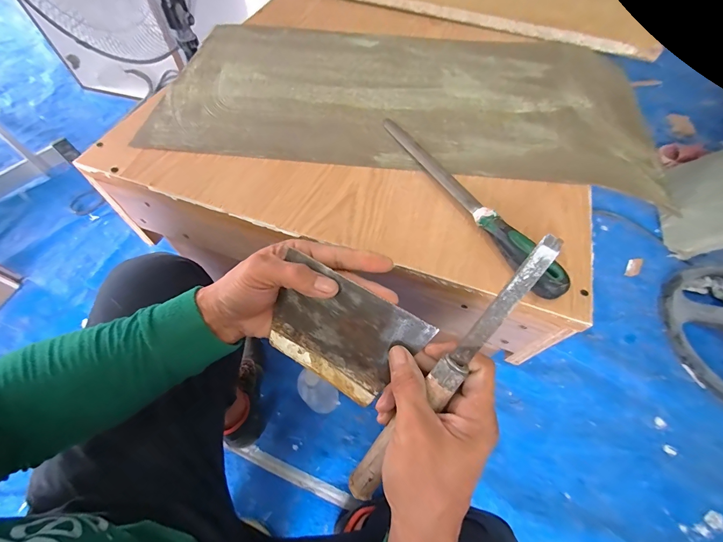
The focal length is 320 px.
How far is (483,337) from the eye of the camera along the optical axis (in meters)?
0.242

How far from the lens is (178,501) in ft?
1.342

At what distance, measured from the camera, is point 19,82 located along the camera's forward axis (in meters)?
1.522

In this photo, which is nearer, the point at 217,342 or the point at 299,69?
the point at 217,342

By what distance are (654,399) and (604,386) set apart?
127 mm

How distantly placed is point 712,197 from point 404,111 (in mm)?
1195

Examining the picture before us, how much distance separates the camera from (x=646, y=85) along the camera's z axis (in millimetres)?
1595

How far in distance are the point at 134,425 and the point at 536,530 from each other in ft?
2.661

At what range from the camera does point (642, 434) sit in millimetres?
840

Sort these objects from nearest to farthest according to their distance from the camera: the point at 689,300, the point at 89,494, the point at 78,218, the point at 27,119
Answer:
the point at 89,494 < the point at 689,300 < the point at 78,218 < the point at 27,119

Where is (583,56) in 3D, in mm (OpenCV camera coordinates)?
(383, -369, 555)

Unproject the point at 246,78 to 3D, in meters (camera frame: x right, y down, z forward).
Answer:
(-0.174, -0.290, 0.485)

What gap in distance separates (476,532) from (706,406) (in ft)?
3.232

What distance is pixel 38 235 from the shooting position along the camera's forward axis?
1099 millimetres

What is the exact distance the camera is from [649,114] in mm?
1512

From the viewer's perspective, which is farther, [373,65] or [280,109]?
[373,65]

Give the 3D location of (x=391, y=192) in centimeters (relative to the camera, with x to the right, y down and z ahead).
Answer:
(3.6, -9.3, 38.1)

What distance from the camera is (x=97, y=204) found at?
3.868 ft

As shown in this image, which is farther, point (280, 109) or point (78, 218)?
point (78, 218)

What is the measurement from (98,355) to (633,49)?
88.1 centimetres

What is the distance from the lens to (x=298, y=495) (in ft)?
2.478

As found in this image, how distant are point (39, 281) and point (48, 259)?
0.261 feet

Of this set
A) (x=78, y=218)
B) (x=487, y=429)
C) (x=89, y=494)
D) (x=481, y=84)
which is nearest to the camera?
(x=487, y=429)
